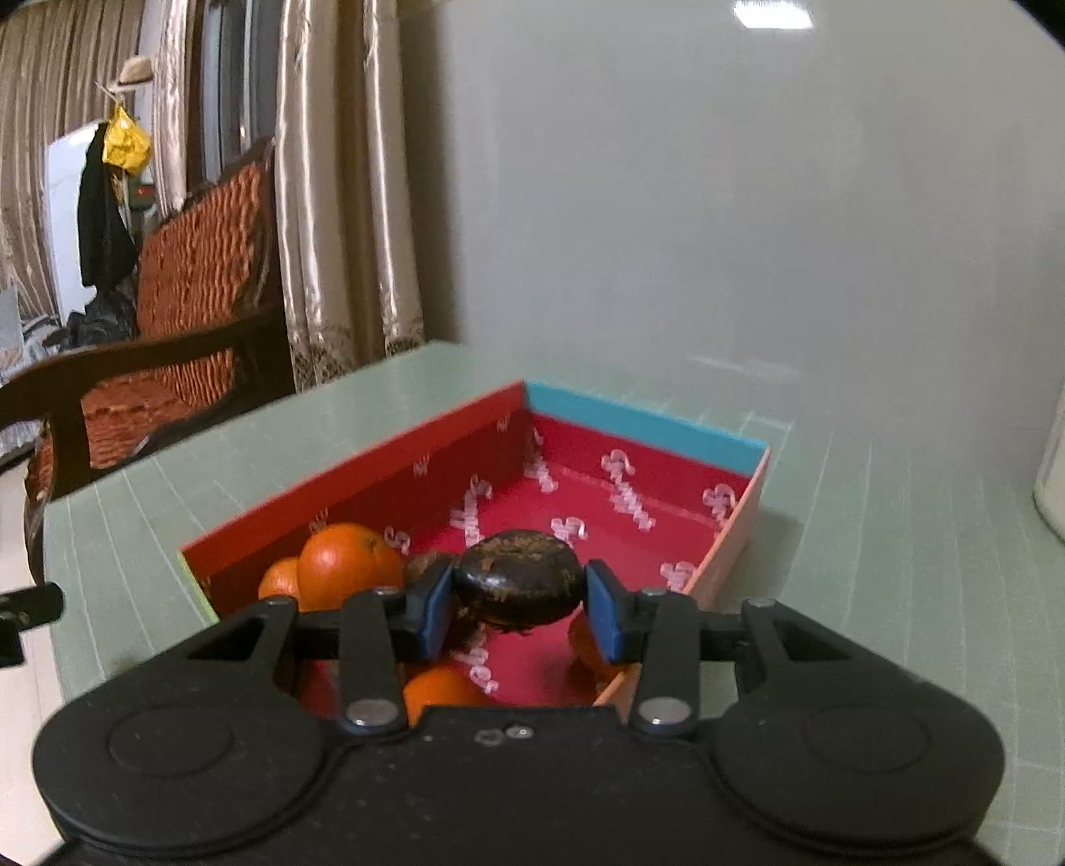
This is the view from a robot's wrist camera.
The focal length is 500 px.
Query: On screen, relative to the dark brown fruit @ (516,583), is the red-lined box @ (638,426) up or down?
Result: up
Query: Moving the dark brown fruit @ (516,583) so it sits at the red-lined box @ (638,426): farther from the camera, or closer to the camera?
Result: farther
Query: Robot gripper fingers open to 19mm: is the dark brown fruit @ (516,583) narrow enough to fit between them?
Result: no
